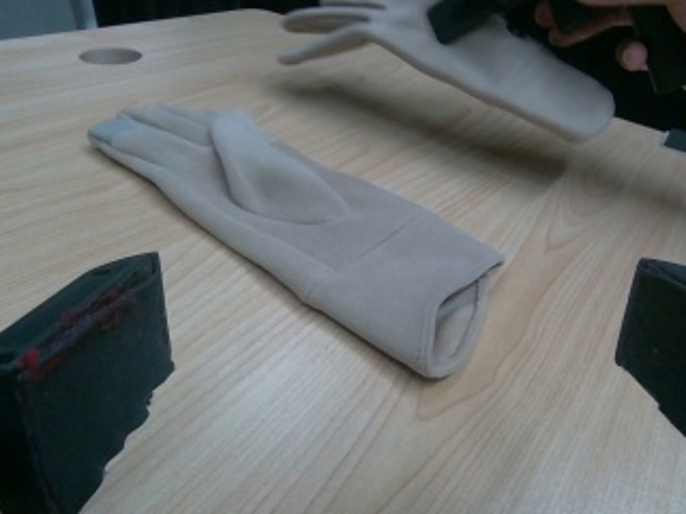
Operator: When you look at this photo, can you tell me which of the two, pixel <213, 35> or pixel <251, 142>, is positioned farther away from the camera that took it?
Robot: pixel <213, 35>
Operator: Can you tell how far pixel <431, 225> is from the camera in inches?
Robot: 9.3
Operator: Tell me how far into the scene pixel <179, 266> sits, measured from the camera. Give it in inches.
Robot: 7.9
